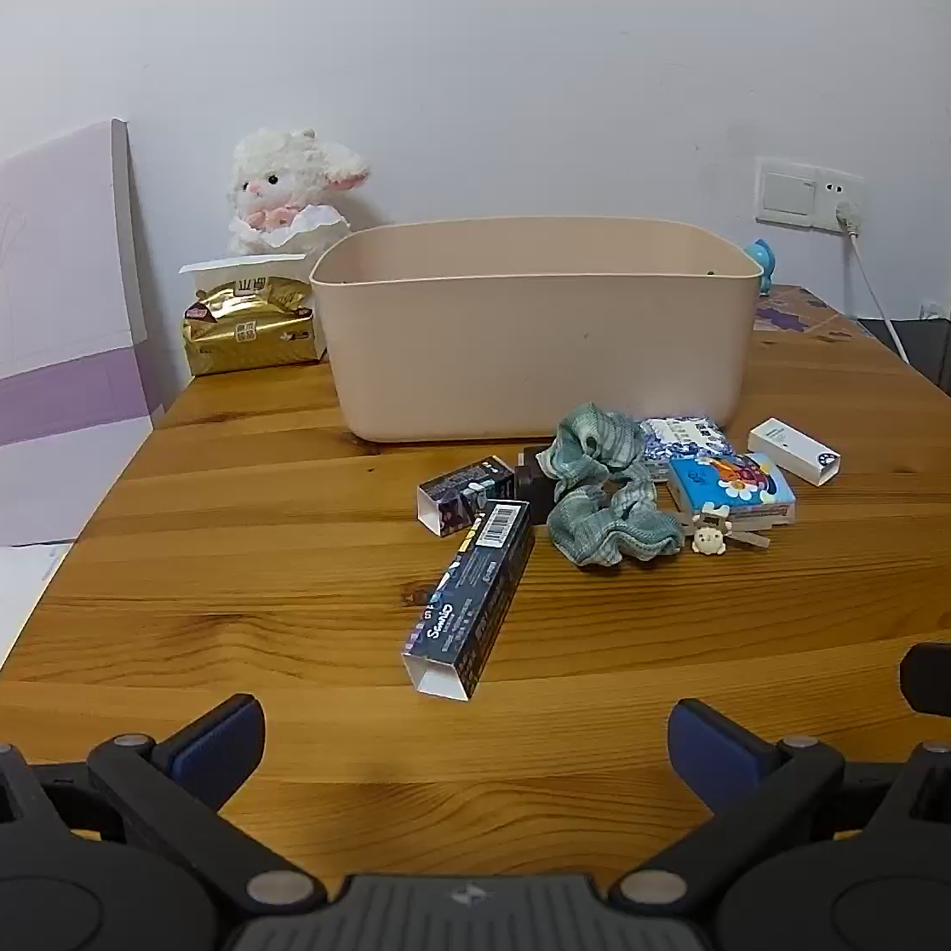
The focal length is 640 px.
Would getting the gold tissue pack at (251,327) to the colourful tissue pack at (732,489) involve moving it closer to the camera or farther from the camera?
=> closer
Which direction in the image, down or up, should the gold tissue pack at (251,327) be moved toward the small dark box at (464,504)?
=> down
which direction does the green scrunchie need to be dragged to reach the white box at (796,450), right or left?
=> right
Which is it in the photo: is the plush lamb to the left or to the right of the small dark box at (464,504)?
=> left
